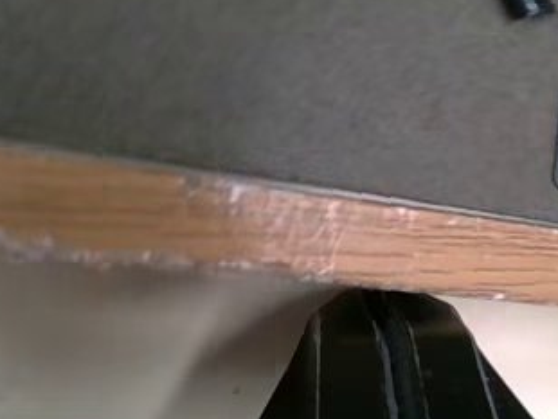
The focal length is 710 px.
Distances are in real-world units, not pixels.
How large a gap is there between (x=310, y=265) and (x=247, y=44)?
0.02m

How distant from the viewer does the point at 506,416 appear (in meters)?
0.07

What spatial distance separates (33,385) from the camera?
9.7 centimetres

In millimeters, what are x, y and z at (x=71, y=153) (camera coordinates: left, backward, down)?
(18, -62, -5)

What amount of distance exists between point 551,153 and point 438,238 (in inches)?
0.94

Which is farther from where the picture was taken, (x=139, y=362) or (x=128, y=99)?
(x=139, y=362)

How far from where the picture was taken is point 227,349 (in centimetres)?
10.1

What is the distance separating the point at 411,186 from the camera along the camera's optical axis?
7.9 centimetres

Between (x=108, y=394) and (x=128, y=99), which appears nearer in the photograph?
(x=128, y=99)

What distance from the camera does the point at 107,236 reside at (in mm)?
63

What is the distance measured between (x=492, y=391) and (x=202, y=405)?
46 millimetres

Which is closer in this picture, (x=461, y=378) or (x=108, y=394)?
(x=461, y=378)

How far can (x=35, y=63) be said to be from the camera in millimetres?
68

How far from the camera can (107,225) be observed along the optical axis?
0.208 ft

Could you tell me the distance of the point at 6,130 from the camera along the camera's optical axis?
6.7 cm

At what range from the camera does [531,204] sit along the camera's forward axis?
0.08m

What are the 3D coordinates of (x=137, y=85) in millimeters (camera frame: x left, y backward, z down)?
(14, -70, -12)

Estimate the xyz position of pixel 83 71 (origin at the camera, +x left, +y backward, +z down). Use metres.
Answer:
(0.018, -0.069, -0.013)

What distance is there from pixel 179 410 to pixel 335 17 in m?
0.06

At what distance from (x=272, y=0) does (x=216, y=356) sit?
5.0cm
